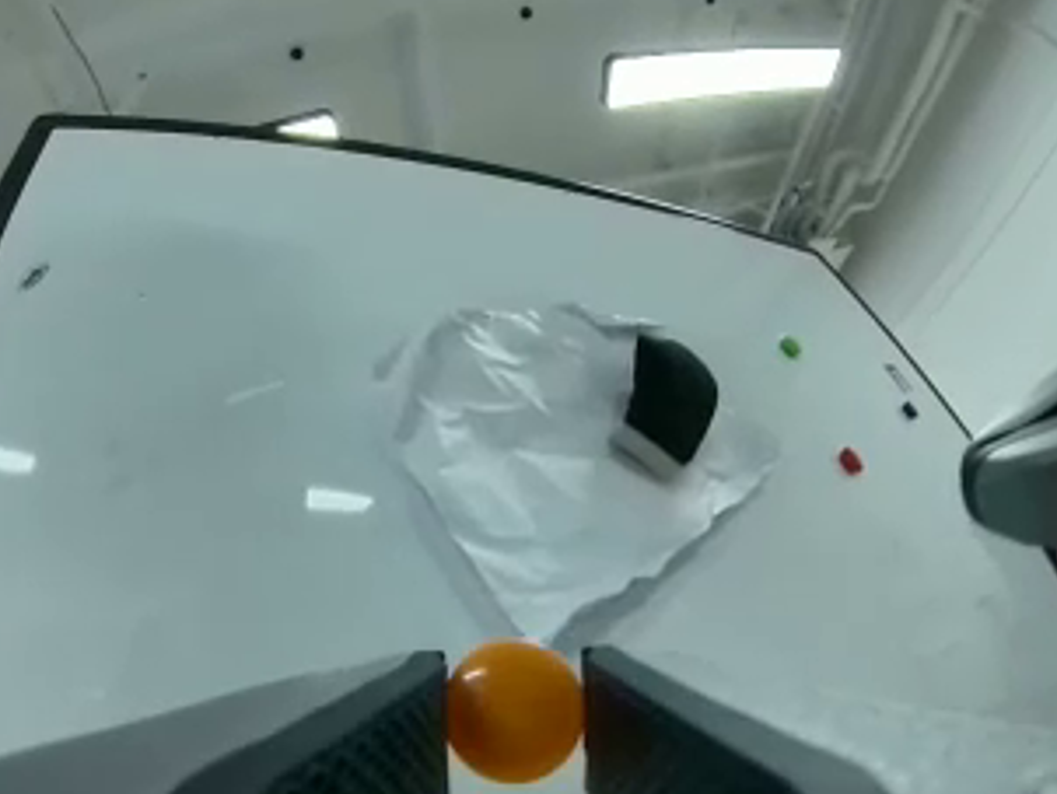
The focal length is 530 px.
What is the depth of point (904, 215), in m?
2.860
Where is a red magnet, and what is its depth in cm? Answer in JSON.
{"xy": [852, 463], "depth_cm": 46.2}
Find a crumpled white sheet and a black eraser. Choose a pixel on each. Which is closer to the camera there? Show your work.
Crumpled white sheet: pixel (516, 456), depth ≈ 30.2 cm
Black eraser: pixel (666, 397), depth ≈ 34.2 cm
Depths: 30.2 < 34.2
Answer: crumpled white sheet
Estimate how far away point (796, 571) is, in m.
0.341
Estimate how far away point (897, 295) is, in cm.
307.7
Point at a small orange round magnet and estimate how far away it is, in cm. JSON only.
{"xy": [516, 718], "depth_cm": 10.1}
